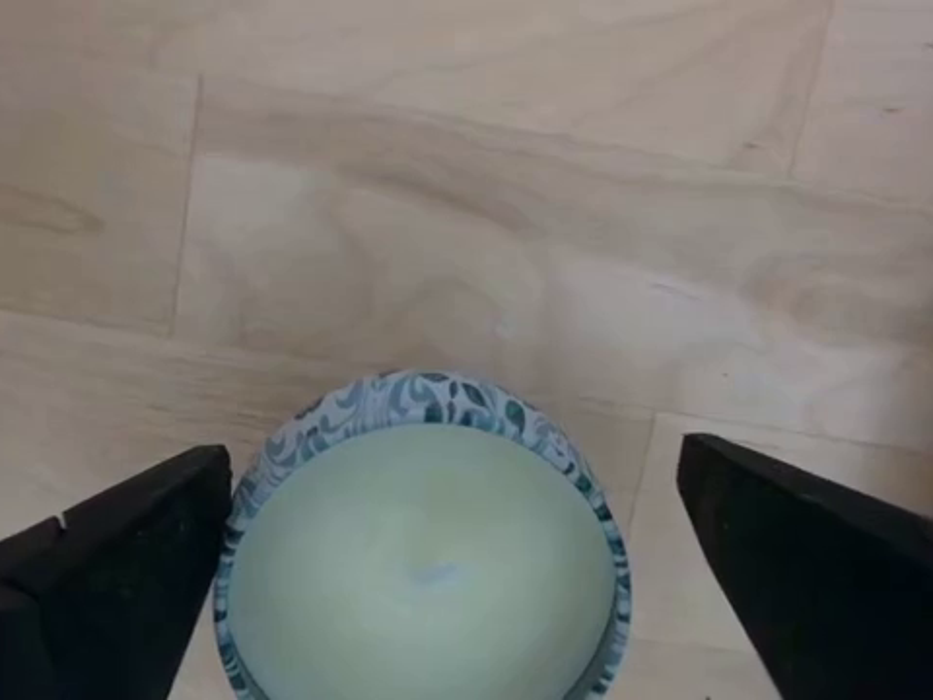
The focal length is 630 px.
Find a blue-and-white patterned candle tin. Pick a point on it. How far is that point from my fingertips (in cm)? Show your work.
Where the fingertips would meet: pixel (457, 461), depth: about 10.9 cm
Blue-and-white patterned candle tin: pixel (420, 557), depth: about 9.9 cm
Ahead = object depth - fingertip depth = 9.9 - 10.9 = -1.0 cm
Right of the fingertips: about -0.7 cm
Down from the fingertips: about 1.3 cm
Total distance = sqrt(ahead^2 + right^2 + down^2) = sqrt((-1.0)^2 + (-0.7)^2 + 1.3^2) = 1.8 cm
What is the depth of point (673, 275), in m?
0.118
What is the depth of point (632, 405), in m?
0.121
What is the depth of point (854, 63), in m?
0.114
